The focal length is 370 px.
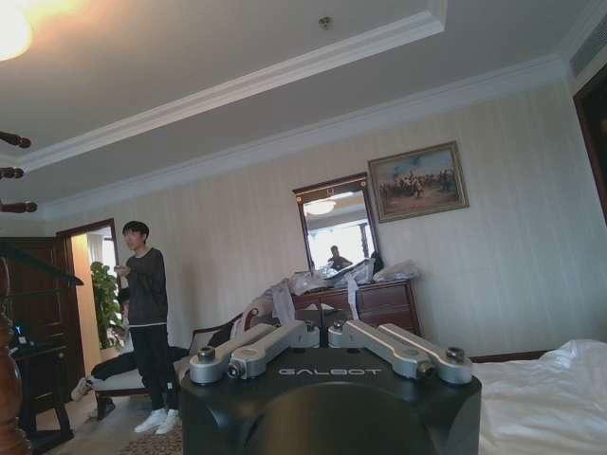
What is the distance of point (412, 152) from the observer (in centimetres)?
346.7

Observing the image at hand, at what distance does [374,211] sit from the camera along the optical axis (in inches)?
139.47

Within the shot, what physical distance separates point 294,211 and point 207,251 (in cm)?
109.7

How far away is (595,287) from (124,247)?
15.583ft

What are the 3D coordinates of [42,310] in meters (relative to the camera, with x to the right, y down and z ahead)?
(-3.072, 0.953, 4.395)

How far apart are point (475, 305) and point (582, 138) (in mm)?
1640

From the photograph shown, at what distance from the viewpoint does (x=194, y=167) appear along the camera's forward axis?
4207mm

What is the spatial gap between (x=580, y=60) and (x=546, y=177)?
0.92 metres

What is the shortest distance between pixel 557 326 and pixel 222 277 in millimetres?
3139

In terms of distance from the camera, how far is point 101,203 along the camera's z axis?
4636mm

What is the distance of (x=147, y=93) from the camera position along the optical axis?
2.89 m

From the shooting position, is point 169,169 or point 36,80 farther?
point 169,169

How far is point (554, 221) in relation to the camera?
308.0cm

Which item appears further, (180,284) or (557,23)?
(180,284)

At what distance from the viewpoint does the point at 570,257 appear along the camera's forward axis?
3032 millimetres

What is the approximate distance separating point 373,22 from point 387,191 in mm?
1509

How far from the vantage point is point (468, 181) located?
3.31 metres

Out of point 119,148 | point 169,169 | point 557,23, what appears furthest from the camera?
point 169,169

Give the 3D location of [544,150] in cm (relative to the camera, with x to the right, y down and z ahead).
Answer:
(209.2, -68.8, 312.8)

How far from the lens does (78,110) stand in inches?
116.81

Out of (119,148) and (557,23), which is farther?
(119,148)

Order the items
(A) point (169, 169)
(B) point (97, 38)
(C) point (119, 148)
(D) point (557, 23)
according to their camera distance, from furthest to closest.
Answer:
(A) point (169, 169), (C) point (119, 148), (D) point (557, 23), (B) point (97, 38)

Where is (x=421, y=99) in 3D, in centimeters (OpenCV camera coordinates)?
(114.4, -123.4, 345.1)
